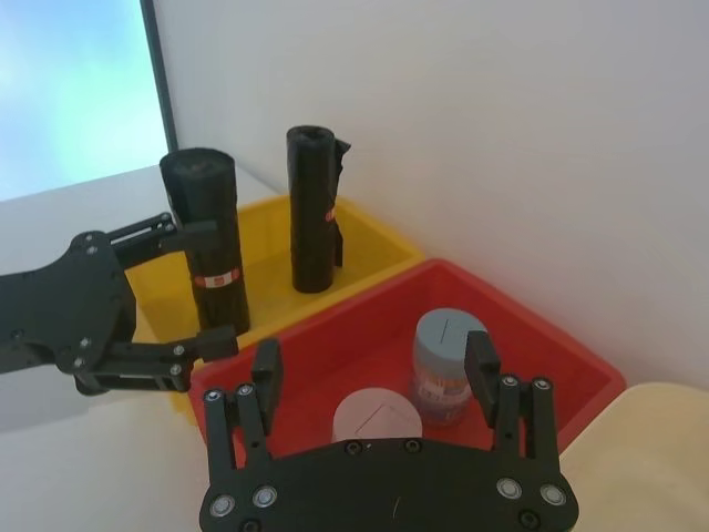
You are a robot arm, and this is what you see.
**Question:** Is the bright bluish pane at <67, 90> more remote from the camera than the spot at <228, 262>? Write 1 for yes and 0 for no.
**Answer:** 1

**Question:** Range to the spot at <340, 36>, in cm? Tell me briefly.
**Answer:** The estimated depth of the spot at <340, 36> from the camera is 43.0 cm.

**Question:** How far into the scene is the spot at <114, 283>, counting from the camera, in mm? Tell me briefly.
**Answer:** In this image, the depth of the spot at <114, 283> is roughly 211 mm.

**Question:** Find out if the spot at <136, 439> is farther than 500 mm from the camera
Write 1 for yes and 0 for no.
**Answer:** 0

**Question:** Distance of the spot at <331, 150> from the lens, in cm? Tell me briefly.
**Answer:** The estimated depth of the spot at <331, 150> from the camera is 35.8 cm.

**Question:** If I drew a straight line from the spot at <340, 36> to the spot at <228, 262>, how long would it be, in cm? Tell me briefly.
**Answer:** The 3D distance between the spot at <340, 36> and the spot at <228, 262> comes to 25.8 cm.

